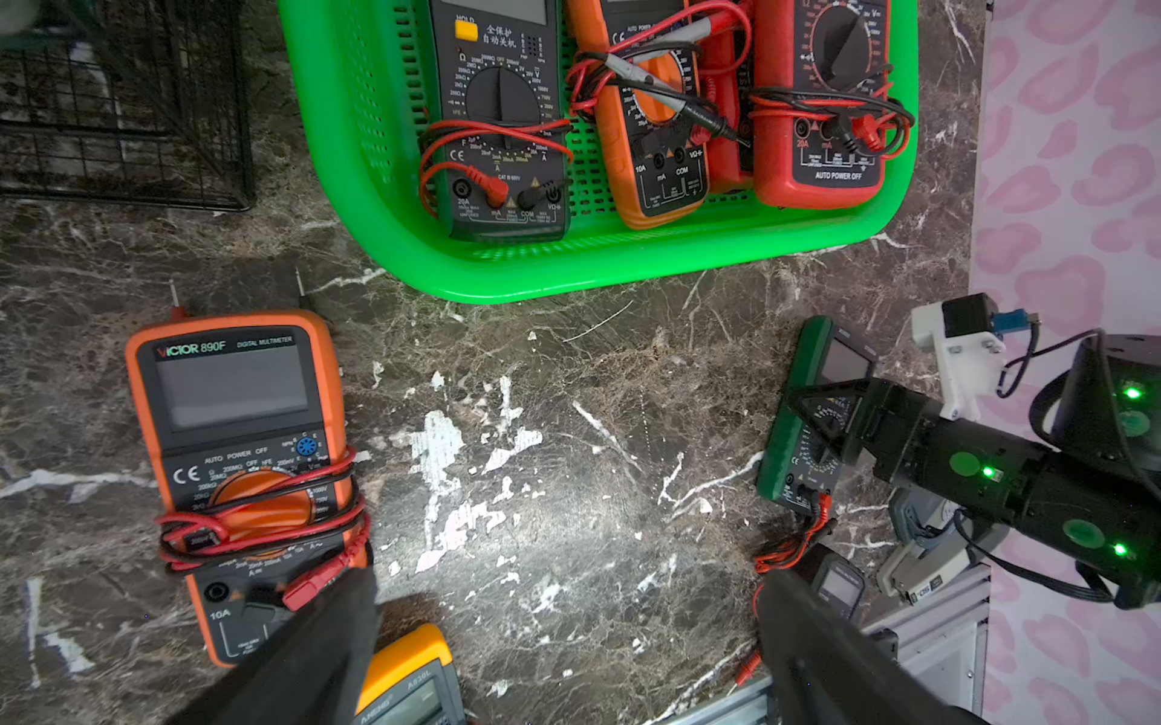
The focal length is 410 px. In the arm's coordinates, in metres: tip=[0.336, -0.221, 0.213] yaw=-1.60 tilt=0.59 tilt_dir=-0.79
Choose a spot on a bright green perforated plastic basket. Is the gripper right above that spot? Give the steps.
Bright green perforated plastic basket: at (384, 107)
Where the gripper would land: (445, 425)
Error right in the picture: about -0.033 m
Error up in the picture: about 0.181 m
Picture right, in the arm's axes = (cos(yaw), sin(yaw)) = (cos(-1.60), sin(-1.60)) = (-0.029, -1.000)
Picture up, in the arm's axes = (-sin(yaw), cos(yaw)) = (1.000, -0.029)
Move = error right * picture right + error up * picture up = -0.033 * (-0.029, -1.000) + 0.181 * (1.000, -0.029) = (0.182, 0.028) m
New position = tip + move = (0.336, -0.221) + (0.182, 0.028) = (0.518, -0.193) m
Distance to move = sqrt(0.182^2 + 0.028^2) = 0.184 m
Lined up (within 0.02 m)? 0.184 >= 0.02, so no
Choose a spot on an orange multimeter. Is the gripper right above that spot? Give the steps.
Orange multimeter: at (236, 381)
Where the gripper would land: (445, 425)
Error right in the picture: about -0.103 m
Error up in the picture: about 0.037 m
Picture right, in the arm's axes = (cos(yaw), sin(yaw)) = (cos(-1.60), sin(-1.60)) = (-0.029, -1.000)
Picture up, in the arm's axes = (-sin(yaw), cos(yaw)) = (1.000, -0.029)
Move = error right * picture right + error up * picture up = -0.103 * (-0.029, -1.000) + 0.037 * (1.000, -0.029) = (0.040, 0.102) m
New position = tip + move = (0.336, -0.221) + (0.040, 0.102) = (0.376, -0.119) m
Distance to move = sqrt(0.040^2 + 0.102^2) = 0.110 m
Lined up (within 0.02 m)? 0.110 >= 0.02, so no
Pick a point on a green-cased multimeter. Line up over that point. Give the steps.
Green-cased multimeter: at (836, 356)
Where the gripper would land: (445, 425)
Error right in the picture: about 0.348 m
Error up in the picture: about 0.038 m
Picture right, in the arm's axes = (cos(yaw), sin(yaw)) = (cos(-1.60), sin(-1.60)) = (-0.029, -1.000)
Picture up, in the arm's axes = (-sin(yaw), cos(yaw)) = (1.000, -0.029)
Move = error right * picture right + error up * picture up = 0.348 * (-0.029, -1.000) + 0.038 * (1.000, -0.029) = (0.028, -0.349) m
New position = tip + move = (0.336, -0.221) + (0.028, -0.349) = (0.364, -0.570) m
Distance to move = sqrt(0.028^2 + (-0.349)^2) = 0.350 m
Already lined up (within 0.02 m)? 0.350 >= 0.02, so no
